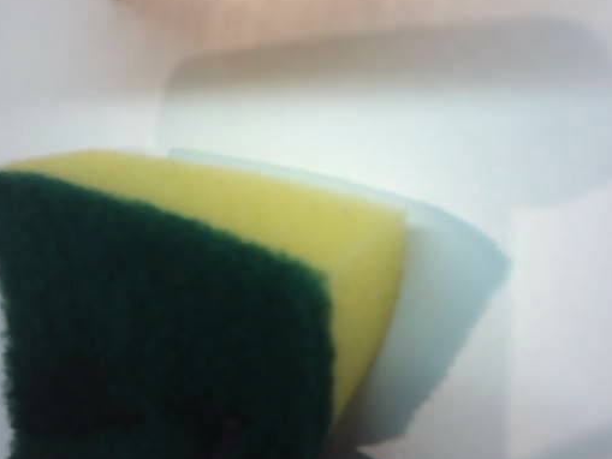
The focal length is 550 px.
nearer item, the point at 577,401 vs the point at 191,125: The point at 577,401.
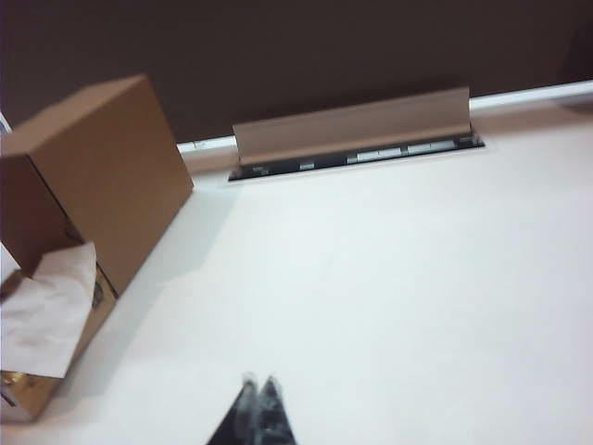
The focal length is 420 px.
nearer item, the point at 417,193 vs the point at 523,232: The point at 523,232.
